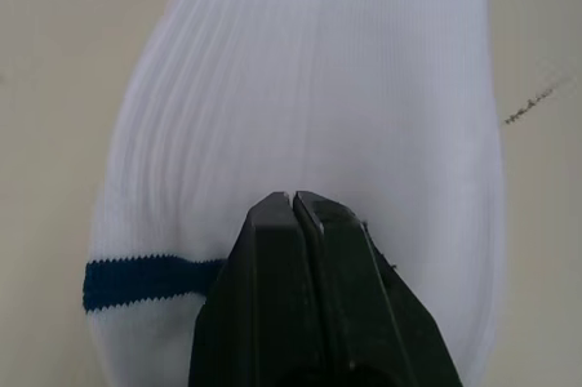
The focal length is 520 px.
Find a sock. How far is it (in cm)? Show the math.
Position in the image: (316, 57)
Opposite edges: (110, 157), (500, 157)
Size in pixels = 500 - 110 = 390 px
True size ≈ 7.7 cm
Depth = focal length × true size / size in pixels = 520 × 7.7 / 390 = 10.3 cm
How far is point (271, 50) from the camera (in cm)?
11.3
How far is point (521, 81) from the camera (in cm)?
11.7
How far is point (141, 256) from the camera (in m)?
0.090
